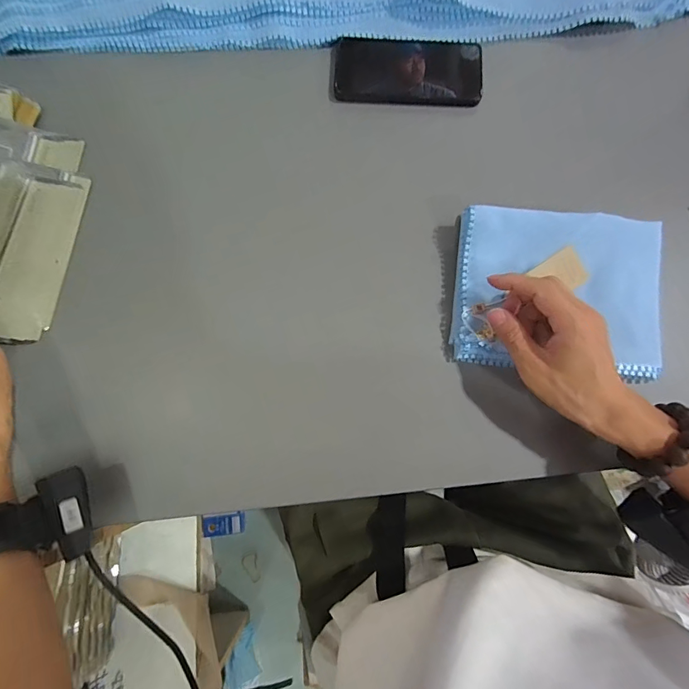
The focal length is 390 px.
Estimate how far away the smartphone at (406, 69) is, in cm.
43.4
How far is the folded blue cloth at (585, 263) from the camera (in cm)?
37.8
